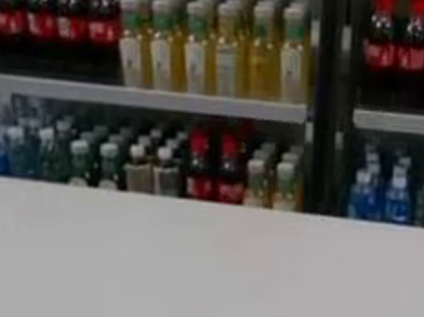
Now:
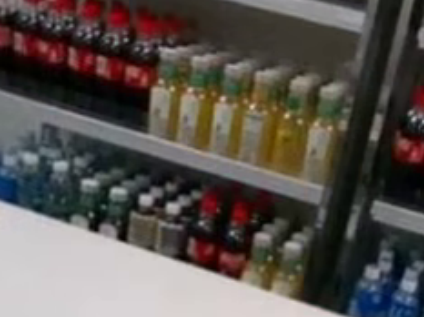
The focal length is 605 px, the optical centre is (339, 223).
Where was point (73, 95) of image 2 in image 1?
[42, 62]
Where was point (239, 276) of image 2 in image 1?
[240, 202]
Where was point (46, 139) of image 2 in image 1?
[20, 109]
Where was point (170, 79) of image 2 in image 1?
[135, 28]
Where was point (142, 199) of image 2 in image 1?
[133, 150]
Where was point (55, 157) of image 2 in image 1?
[37, 126]
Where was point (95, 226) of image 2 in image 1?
[94, 184]
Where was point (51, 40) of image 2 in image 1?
[8, 10]
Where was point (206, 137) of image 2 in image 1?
[182, 79]
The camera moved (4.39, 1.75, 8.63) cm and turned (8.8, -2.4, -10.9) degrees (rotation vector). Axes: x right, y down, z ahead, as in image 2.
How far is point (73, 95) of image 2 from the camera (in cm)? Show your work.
In image 1: (42, 62)
Lens distortion: small
Corrected for the turn = (42, 62) rotated by (-8.8, 2.4, 10.9) degrees = (107, 112)
Shift in x = 107 - 73 = 34 px
Pixels from centre = 107 - 339 = -232 px
Depth = (focal length * move right - pixels from centre * move ahead) / shift = (605 * 4.39 - (-232) * 8.63) / 34 = (2655.95 - (-2002.16)) / 34 = 4658.11 / 34 = 137.0 cm
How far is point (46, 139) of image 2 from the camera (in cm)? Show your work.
In image 1: (20, 109)
Lens distortion: small
Corrected for the turn = (20, 109) rotated by (-8.8, 2.4, 10.9) degrees = (76, 151)
Shift in x = 76 - 46 = 30 px
Pixels from centre = 76 - 339 = -263 px
Depth = (focal length * move right - pixels from centre * move ahead) / shift = (605 * 4.39 - (-263) * 8.63) / 30 = (2655.95 - (-2269.69)) / 30 = 4925.64 / 30 = 164.2 cm
